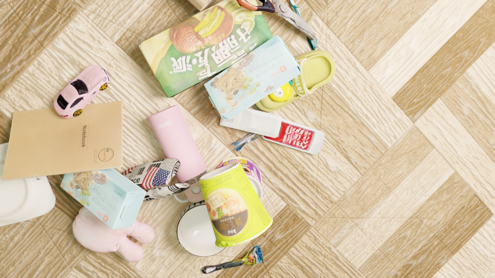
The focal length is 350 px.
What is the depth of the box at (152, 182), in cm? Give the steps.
Edge pixels: (125, 176), (179, 162)
Physical size parallel to the image plane ≈ 11.1 cm
Size in the image = √((179 − 125)² + (176 − 162)²) = 56 px
Distance = focal length × physical size / size in the image = 350 × 11.1 / 56 = 69.4 cm
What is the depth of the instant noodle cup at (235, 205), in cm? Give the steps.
Edge pixels: (222, 166), (247, 242)
Physical size parallel to the image plane ≈ 14.2 cm
Size in the image = √((247 − 222)² + (242 − 166)²) = 80 px
Distance = focal length × physical size / size in the image = 350 × 14.2 / 80 = 62.1 cm
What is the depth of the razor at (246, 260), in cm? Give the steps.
Edge pixels: (201, 269), (262, 253)
Physical size parallel to the image plane ≈ 14.3 cm
Size in the image = √((262 − 201)² + (269 − 253)²) = 63 px
Distance = focal length × physical size / size in the image = 350 × 14.3 / 63 = 79.4 cm
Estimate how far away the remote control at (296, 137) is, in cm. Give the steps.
Edge pixels: (262, 136), (318, 153)
Physical size parallel to the image plane ≈ 12.6 cm
Size in the image = √((318 − 262)² + (153 − 136)²) = 59 px
Distance = focal length × physical size / size in the image = 350 × 12.6 / 59 = 74.7 cm
